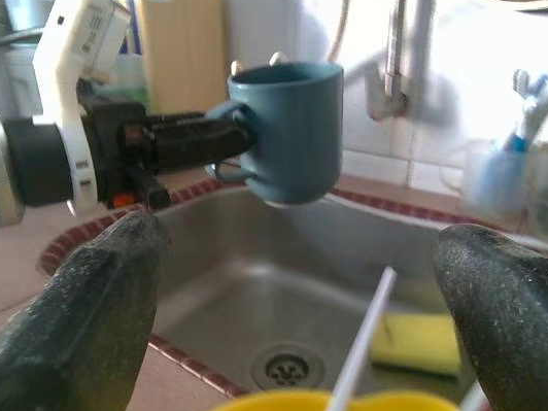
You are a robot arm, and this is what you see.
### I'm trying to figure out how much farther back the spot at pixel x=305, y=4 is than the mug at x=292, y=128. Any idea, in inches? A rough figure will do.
12

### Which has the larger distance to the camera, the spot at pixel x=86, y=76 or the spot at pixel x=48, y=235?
spot at pixel x=48, y=235

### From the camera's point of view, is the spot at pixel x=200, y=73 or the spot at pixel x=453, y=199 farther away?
spot at pixel x=200, y=73

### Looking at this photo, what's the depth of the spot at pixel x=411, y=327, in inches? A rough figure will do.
19

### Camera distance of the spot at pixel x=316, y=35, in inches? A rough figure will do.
23

